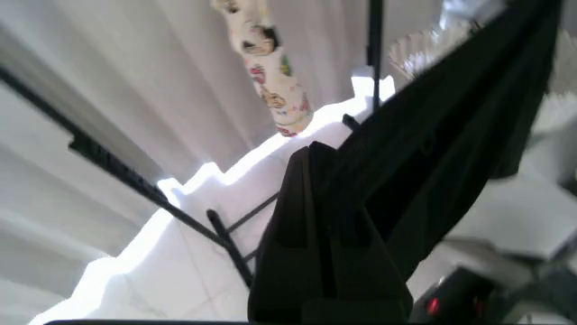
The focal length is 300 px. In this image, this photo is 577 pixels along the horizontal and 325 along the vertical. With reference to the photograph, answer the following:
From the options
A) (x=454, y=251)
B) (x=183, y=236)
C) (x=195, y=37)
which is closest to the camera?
(x=454, y=251)

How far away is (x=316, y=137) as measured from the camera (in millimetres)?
1286

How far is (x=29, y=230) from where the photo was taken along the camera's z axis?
1.011 meters

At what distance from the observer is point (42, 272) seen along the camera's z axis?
114.3cm

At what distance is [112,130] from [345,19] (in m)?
0.953

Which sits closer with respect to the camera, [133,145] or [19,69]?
[19,69]

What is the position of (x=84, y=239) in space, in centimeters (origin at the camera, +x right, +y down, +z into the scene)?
(-81.8, 30.3, 118.3)

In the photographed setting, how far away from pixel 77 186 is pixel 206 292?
58.5cm

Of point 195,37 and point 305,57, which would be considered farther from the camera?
point 305,57

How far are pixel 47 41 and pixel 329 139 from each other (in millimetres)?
982

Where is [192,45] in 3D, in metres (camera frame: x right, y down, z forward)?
(-0.296, -0.382, 0.932)

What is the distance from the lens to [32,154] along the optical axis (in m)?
0.871

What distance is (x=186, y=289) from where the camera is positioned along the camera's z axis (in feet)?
3.512

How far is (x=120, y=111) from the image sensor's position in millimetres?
949

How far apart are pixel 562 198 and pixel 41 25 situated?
161.4 centimetres

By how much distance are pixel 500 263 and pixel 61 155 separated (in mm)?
1264

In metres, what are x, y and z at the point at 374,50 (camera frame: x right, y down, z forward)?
(0.245, -0.316, 0.800)

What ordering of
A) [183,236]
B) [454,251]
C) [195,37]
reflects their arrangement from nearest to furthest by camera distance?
[454,251]
[195,37]
[183,236]

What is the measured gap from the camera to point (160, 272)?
111.5 cm

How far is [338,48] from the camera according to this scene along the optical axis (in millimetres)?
1222

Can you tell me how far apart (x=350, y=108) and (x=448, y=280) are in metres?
0.823

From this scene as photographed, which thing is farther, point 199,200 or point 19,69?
point 199,200

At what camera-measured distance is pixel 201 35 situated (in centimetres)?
92.7
